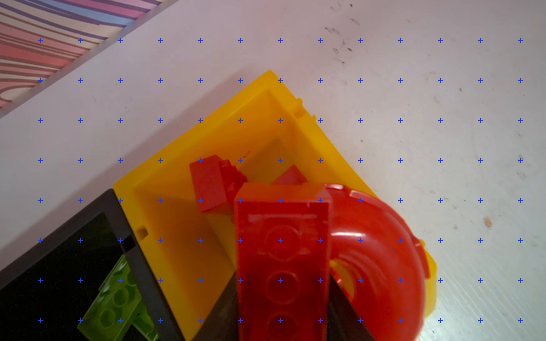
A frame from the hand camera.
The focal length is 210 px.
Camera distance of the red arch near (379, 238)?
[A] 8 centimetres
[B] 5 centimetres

A

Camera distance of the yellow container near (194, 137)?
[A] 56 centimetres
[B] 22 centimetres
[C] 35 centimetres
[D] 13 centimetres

D

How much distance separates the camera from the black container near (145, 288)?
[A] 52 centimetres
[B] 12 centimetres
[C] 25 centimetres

B

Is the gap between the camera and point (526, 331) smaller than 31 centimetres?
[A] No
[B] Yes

B

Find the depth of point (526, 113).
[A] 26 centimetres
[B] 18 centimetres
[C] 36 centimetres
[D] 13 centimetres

B

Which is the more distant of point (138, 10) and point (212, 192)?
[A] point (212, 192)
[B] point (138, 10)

B

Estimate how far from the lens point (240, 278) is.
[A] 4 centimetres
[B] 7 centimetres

B

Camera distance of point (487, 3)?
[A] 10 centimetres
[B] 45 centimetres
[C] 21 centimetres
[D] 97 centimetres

C

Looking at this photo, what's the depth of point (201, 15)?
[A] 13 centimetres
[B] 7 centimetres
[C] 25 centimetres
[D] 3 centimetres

C

